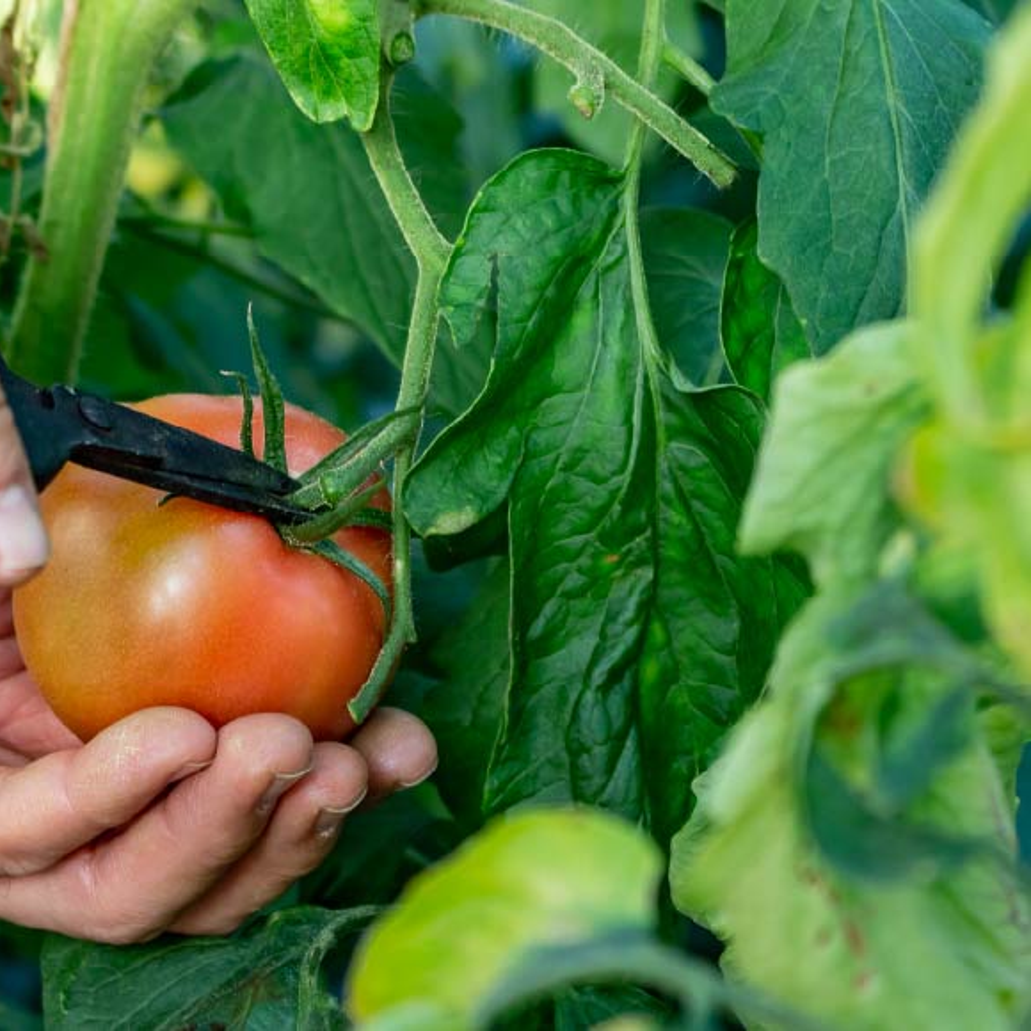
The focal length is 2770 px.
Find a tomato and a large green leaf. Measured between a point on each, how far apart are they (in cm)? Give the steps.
Tomato: at (196, 598), depth ≈ 53.6 cm
Large green leaf: at (596, 509), depth ≈ 54.3 cm
Offset across the image ≈ 8.0 cm
Depth offset = 54.3 − 53.6 = 0.7 cm
Distance = √(offset across the image² + depth offset²) = √(8.0² + 0.7²) = 8.0 cm
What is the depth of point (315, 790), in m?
0.535
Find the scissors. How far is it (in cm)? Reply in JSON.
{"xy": [141, 448], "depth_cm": 51.9}
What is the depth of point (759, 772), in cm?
36.2
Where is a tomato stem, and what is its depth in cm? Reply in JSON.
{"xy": [413, 372], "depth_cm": 54.5}
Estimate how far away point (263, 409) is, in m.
0.553
